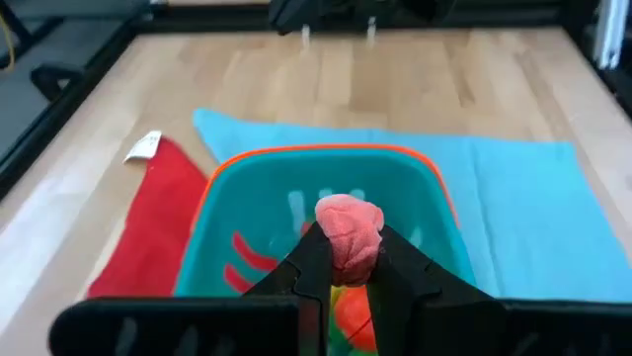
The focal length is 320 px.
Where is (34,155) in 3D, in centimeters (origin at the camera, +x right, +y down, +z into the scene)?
(-35.2, -3.3, 39.1)

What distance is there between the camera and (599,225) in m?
0.292

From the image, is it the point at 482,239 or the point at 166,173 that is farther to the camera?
the point at 166,173

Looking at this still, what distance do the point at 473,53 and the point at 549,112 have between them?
147 mm

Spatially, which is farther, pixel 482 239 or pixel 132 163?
pixel 132 163

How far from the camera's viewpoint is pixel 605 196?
1.028 ft

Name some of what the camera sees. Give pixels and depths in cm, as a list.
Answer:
- basket [326, 162]: 25.2 cm

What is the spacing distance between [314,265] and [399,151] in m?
0.185

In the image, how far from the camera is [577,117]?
1.265 feet

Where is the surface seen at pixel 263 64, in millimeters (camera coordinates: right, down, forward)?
(-86, -181, 493)

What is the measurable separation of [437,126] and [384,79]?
11.3cm

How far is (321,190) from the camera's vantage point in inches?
10.94

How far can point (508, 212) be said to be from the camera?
307 mm

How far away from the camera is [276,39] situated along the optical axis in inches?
21.16

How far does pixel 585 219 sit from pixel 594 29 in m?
0.356

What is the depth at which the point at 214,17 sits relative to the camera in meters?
0.571

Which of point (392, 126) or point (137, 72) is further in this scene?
point (137, 72)

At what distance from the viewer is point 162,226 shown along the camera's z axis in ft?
1.041
